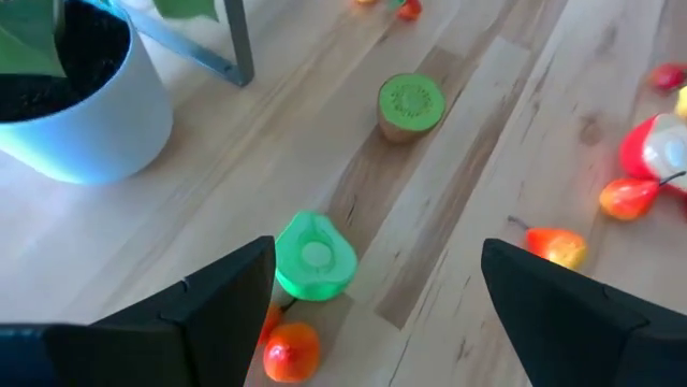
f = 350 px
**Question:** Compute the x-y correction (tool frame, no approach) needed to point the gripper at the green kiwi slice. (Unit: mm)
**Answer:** 35 millimetres to the right and 35 millimetres up.

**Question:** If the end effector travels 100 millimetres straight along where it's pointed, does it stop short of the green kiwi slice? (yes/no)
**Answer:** yes

